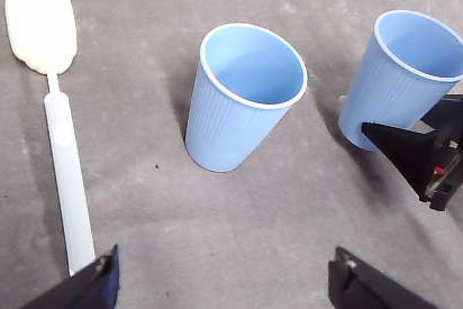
1. Tell me whether the cup brush handle near (65, 156) is left or right of the end effector.
left
2. Checking: how far is the cup brush handle near (65, 156) from my camera right now? Use mm.
388 mm
